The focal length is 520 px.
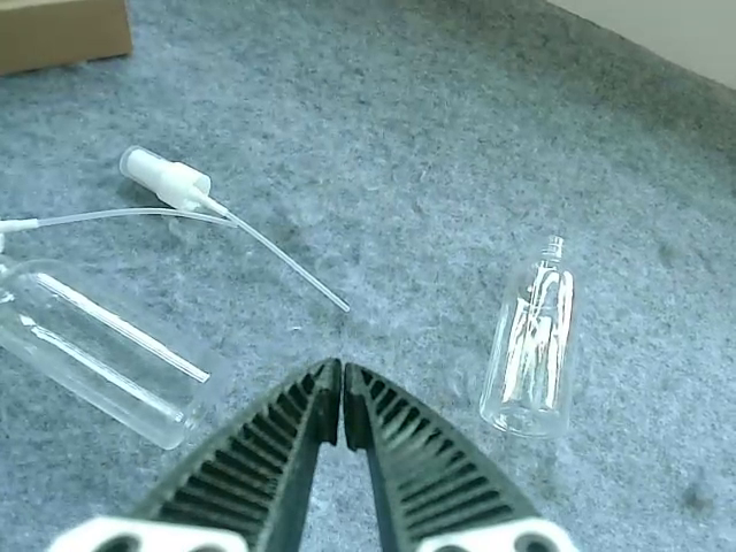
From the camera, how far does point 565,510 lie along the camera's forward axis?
0.832 ft

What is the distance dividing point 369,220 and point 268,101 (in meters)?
0.100

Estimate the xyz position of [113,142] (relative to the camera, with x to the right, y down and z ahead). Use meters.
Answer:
(-0.144, -0.072, 0.279)

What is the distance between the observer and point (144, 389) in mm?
229

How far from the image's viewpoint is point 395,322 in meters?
0.275

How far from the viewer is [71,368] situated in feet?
0.738

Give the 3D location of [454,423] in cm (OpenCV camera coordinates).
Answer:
(3.7, 7.3, 25.9)

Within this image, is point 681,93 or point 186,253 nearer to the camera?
point 186,253

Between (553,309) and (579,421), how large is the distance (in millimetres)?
64

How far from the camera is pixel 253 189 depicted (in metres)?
0.289

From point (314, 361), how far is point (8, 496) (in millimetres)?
132

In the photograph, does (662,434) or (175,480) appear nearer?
(175,480)

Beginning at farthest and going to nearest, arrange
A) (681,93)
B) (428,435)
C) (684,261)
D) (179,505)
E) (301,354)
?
(681,93)
(684,261)
(301,354)
(428,435)
(179,505)

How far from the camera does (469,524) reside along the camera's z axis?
81mm

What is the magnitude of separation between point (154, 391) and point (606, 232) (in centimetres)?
28.7

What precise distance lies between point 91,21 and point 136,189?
0.094 metres

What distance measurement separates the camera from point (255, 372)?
0.802 ft

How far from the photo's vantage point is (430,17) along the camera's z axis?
1.307 ft

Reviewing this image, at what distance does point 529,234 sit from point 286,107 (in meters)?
0.171

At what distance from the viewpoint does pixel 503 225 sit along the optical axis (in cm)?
32.5

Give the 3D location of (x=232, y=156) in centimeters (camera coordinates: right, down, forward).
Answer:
(-8.4, -6.8, 29.5)

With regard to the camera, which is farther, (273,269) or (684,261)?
(684,261)

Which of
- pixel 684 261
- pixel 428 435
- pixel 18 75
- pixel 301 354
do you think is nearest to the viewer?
pixel 428 435
